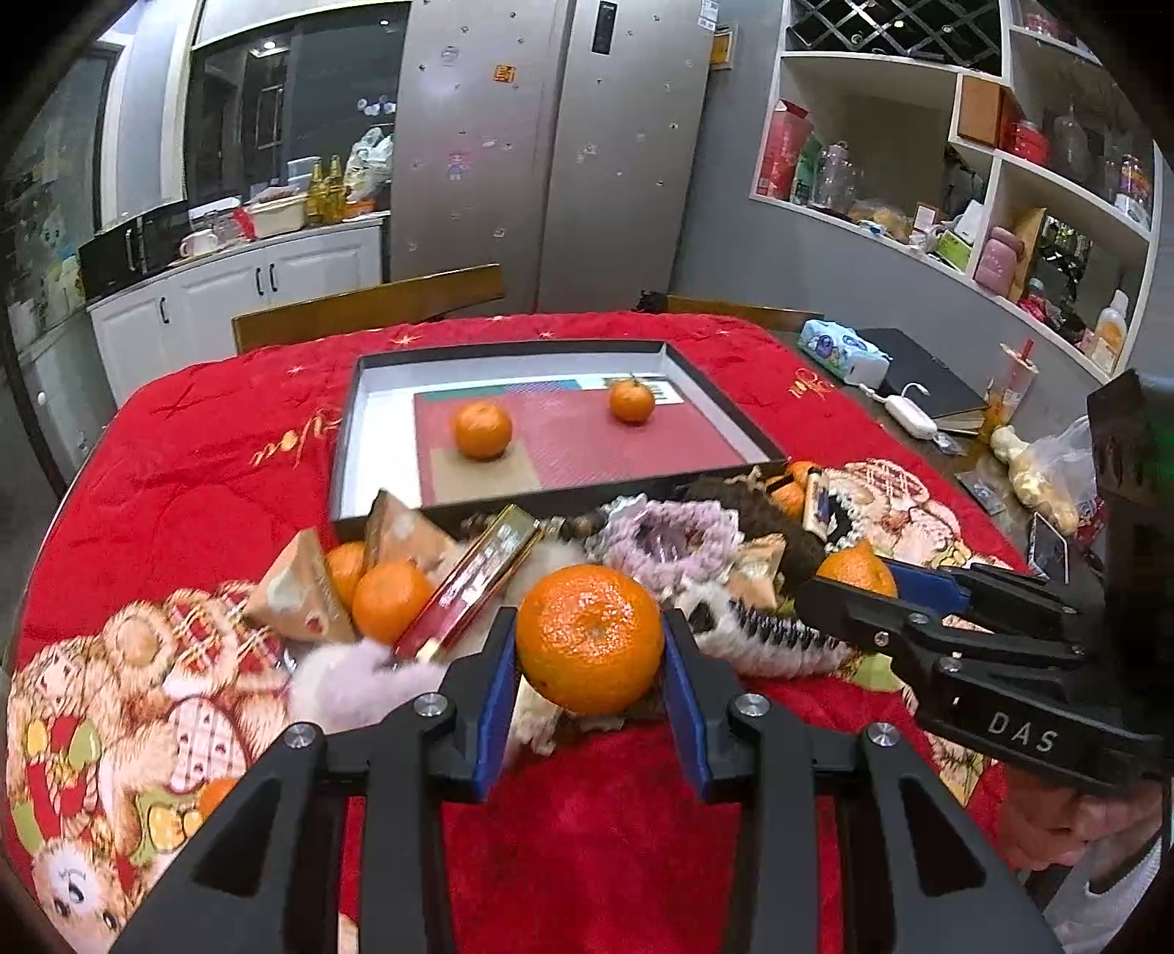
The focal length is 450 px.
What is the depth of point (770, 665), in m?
0.202
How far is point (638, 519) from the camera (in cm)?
24.7
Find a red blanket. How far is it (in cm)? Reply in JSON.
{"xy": [593, 849], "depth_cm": 14.8}
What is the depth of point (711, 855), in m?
0.147
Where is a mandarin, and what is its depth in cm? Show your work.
Position in the image: (588, 634)
Edge pixels: (516, 639), (663, 639)
Size in the image = 663 − 516 = 147 px
Physical size ≈ 3.5 cm
Depth = focal length × physical size ÷ size in the image = 450 × 3.5 ÷ 147 = 10.7 cm
